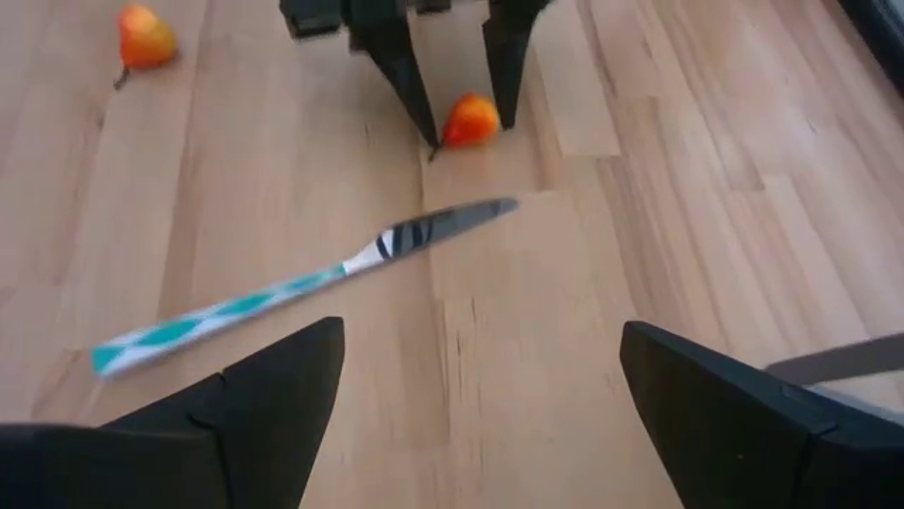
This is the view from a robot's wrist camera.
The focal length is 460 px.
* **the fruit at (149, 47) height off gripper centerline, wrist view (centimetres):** up 7.8
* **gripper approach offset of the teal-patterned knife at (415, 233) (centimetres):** 15.3
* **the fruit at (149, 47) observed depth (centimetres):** 27.5
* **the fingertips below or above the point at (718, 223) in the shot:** below
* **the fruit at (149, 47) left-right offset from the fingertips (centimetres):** left 19.3
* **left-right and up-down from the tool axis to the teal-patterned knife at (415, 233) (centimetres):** left 2.9, down 2.3
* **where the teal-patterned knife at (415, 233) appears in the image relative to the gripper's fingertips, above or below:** above
